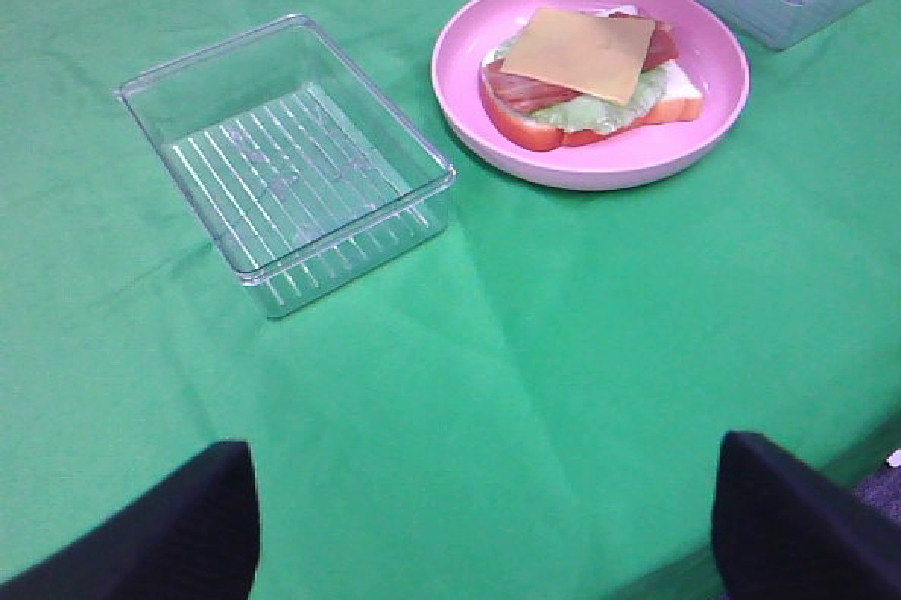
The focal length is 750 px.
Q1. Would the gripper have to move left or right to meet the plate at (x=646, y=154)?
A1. right

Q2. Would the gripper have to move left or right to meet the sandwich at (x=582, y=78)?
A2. right

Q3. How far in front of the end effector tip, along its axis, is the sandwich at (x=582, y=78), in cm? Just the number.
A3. 40.8

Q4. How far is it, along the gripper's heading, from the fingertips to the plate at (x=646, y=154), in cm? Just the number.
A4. 38.7

